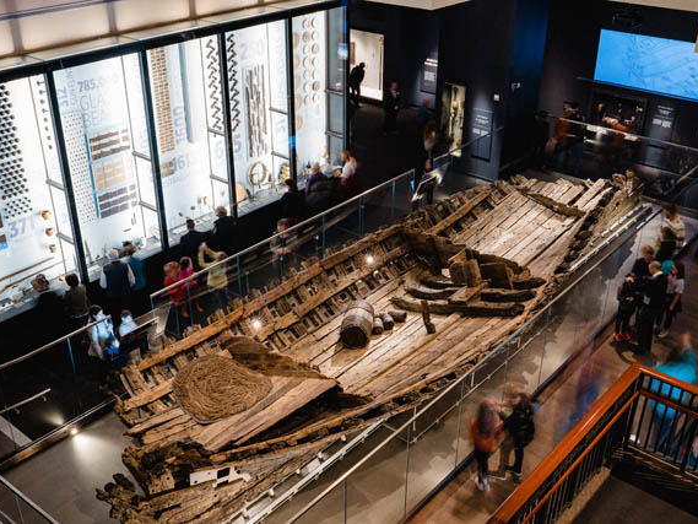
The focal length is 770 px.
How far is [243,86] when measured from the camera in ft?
42.4

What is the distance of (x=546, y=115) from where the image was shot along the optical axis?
53.7ft

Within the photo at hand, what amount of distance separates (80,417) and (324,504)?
157 inches

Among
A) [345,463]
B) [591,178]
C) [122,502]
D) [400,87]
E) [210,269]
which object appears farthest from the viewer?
[400,87]

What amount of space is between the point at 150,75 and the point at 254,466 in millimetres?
6480

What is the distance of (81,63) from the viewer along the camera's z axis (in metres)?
10.2

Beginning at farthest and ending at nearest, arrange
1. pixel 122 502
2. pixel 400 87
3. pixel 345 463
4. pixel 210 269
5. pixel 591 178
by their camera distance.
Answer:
pixel 400 87
pixel 591 178
pixel 210 269
pixel 345 463
pixel 122 502

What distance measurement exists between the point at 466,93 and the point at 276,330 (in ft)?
29.0

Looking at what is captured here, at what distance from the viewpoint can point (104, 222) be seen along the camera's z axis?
11.4 m

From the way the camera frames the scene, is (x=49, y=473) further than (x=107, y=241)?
No

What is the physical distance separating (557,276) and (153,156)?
613cm

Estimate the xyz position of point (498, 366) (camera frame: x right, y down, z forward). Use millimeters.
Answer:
(1736, 1209, 8926)

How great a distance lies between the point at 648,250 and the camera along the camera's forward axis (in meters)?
10.6

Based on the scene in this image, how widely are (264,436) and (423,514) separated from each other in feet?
6.87

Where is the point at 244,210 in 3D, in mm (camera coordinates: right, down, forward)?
(-1809, -894, 13339)

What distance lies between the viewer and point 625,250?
11424mm

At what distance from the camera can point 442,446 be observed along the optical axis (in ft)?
28.1

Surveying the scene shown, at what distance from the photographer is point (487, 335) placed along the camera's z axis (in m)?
9.43

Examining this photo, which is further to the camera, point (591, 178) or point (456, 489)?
point (591, 178)

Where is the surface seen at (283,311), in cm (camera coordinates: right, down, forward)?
(-81, 61, 959)

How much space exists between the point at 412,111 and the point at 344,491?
559 inches

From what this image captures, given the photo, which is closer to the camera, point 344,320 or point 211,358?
point 211,358

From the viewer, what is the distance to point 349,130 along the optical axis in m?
14.8
